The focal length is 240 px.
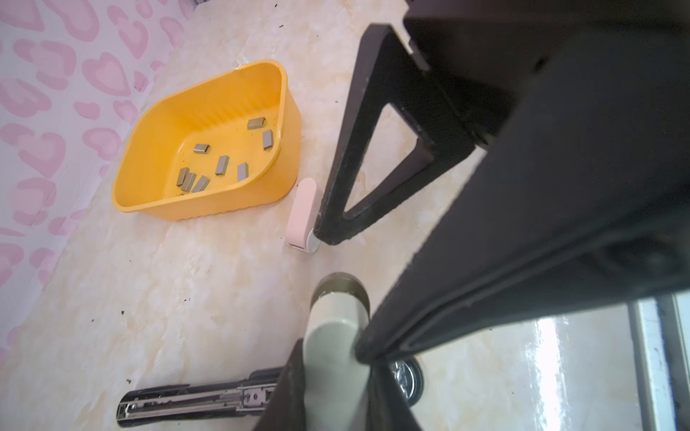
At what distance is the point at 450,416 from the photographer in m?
0.172

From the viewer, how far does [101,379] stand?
0.944ft

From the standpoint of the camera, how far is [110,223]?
0.391m

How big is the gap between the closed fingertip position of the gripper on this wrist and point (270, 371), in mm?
162

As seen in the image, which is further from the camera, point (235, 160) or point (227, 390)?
point (235, 160)

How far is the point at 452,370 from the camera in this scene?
0.593 ft

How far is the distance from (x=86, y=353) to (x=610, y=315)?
0.538m

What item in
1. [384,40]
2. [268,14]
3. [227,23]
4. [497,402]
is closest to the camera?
[384,40]

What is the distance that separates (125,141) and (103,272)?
0.262 m

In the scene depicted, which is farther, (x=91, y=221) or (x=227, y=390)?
(x=91, y=221)

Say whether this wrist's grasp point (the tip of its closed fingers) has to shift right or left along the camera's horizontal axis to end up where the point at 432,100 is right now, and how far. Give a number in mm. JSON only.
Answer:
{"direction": "right", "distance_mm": 38}

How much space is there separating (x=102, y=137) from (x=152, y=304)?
37.9cm

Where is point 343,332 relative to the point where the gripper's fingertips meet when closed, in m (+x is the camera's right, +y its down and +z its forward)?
(0.003, -0.017, -0.020)

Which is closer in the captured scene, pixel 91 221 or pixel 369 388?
pixel 369 388

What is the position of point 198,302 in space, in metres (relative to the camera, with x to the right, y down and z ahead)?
(-0.158, 0.095, 0.279)

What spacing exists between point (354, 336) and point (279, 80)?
0.981ft

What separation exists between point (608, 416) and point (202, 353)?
0.327 m

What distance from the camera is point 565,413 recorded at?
6.08 inches

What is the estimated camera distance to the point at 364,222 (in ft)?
0.379

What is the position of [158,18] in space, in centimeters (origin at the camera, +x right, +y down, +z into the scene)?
(-40.1, -41.6, 54.5)

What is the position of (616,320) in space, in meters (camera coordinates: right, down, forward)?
(0.187, 0.066, 0.161)

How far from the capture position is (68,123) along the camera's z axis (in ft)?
1.409

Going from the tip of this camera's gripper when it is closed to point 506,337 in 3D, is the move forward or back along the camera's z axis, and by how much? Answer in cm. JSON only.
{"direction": "forward", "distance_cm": 8.3}

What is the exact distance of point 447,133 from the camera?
10.3 centimetres

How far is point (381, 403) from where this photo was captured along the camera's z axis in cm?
6.4

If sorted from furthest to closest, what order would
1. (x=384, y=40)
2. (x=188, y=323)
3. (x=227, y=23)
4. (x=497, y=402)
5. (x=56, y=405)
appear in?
(x=227, y=23) > (x=56, y=405) > (x=188, y=323) > (x=497, y=402) > (x=384, y=40)

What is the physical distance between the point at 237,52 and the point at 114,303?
1.393ft
